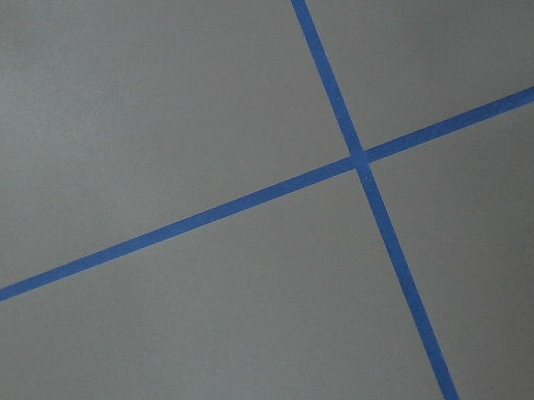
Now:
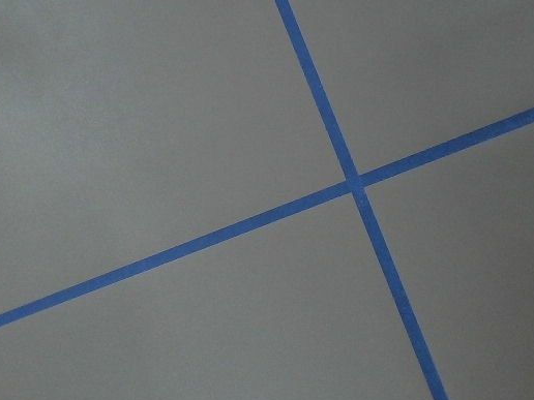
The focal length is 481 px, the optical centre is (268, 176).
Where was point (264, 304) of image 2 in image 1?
[263, 284]
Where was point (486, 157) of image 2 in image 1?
[497, 133]
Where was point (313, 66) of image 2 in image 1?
[316, 37]
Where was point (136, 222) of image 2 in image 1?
[131, 199]
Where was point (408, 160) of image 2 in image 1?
[415, 136]
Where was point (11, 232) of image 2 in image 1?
[1, 208]
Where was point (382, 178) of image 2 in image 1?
[387, 154]
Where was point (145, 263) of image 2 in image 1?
[140, 240]
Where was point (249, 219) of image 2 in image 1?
[249, 196]
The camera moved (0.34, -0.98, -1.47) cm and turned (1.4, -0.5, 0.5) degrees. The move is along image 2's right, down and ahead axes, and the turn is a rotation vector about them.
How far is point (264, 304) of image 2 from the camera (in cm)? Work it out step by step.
In image 1: (263, 284)
Lens distortion: small
With the camera's turn undone = (263, 284) rotated by (-1.4, 0.5, -0.5) degrees = (268, 296)
Shift in y = 296 - 304 = -8 px, too small to triangulate
Depth ≈ 37.9 cm
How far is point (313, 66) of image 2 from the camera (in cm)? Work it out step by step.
In image 1: (316, 37)
Lens distortion: small
With the camera's turn undone = (316, 37) rotated by (-1.4, 0.5, -0.5) degrees = (319, 49)
Shift in y = 49 - 66 = -17 px
Pixels from centre = 49 - 176 = -127 px
Depth = (focal length · move down - pixels from centre · move ahead) / shift = (481 · (-0.98) - (-127) · (-1.47)) / (-17) = (-471.38 - 186.69) / (-17) = -658.07 / (-17) = 38.7 cm
